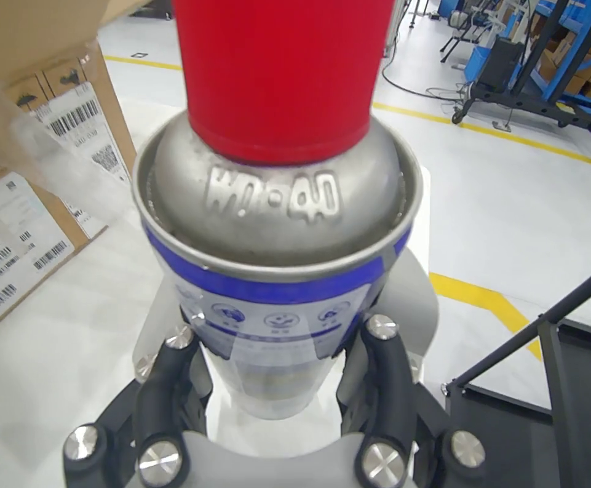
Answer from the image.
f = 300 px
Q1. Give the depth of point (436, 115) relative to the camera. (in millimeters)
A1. 2136

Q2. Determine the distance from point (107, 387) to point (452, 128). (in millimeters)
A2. 2325

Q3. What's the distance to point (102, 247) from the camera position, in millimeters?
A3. 292

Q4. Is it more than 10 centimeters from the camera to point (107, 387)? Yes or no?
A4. yes

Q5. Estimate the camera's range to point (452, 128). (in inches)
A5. 78.7

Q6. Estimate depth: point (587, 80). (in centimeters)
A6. 224.8

